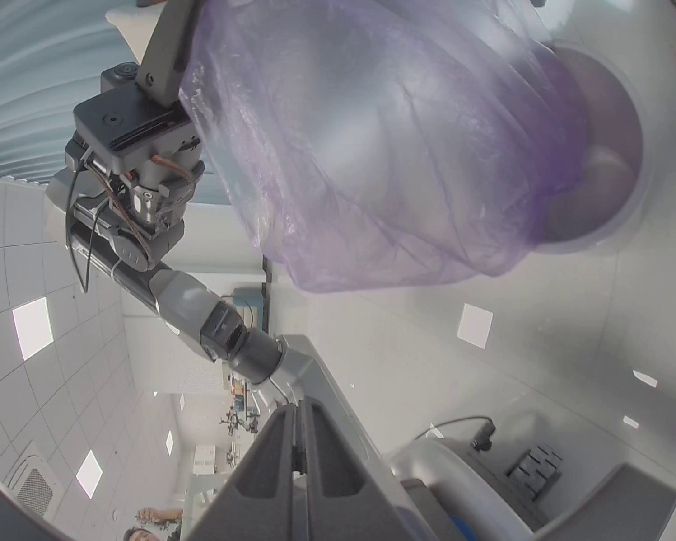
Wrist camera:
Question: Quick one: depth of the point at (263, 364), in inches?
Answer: approx. 13.7 in

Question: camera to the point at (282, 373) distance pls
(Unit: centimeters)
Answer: approx. 34.1 cm

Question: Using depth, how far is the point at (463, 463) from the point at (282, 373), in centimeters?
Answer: approx. 29.8 cm

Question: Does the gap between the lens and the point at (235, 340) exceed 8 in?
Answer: yes

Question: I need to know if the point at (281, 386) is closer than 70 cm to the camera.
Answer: yes

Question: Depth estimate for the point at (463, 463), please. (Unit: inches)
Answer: approx. 9.5 in

